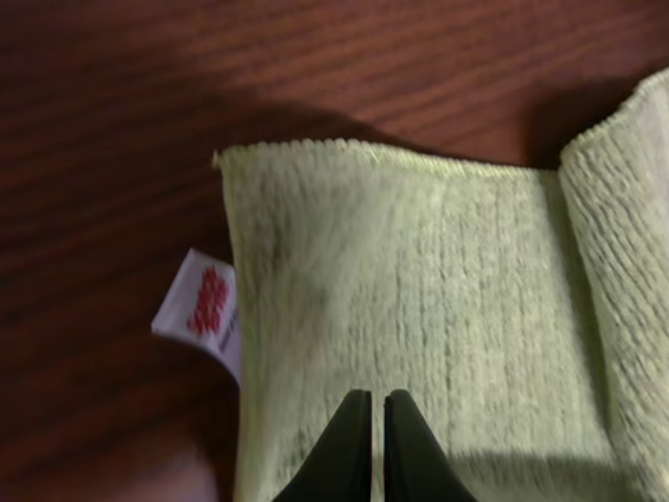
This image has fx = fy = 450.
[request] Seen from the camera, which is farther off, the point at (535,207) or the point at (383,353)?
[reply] The point at (535,207) is further.
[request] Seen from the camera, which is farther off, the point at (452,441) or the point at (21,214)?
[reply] The point at (452,441) is further.
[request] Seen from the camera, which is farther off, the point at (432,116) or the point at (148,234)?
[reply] The point at (432,116) is further.
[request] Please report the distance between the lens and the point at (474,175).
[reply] Approximately 14.3 cm.
